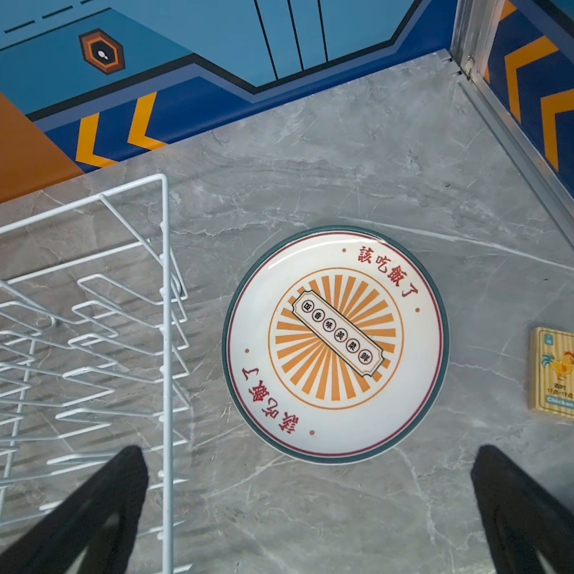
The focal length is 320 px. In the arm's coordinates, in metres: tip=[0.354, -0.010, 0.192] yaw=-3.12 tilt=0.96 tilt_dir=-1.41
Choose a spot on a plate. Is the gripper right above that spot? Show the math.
Plate: at (336, 333)
Where the gripper would land: (351, 457)
Gap right in the picture ~ -0.009 m
Gap up in the picture ~ 0.085 m
Picture right, in the arm's axes = (cos(yaw), sin(yaw)) = (cos(-3.12), sin(-3.12)) = (-1.000, -0.022)
Picture up, in the arm's axes = (-sin(yaw), cos(yaw)) = (0.022, -1.000)
Move = gap right * picture right + gap up * picture up = -0.009 * (-1.000, -0.022) + 0.085 * (0.022, -1.000) = (0.011, -0.085) m
Target = tip + move = (0.354, -0.010) + (0.011, -0.085) = (0.365, -0.095) m
Distance to move = sqrt(0.011**2 + (-0.085)**2) = 0.086 m
Lined up (within 0.02 m)? 0.086 >= 0.02, so no
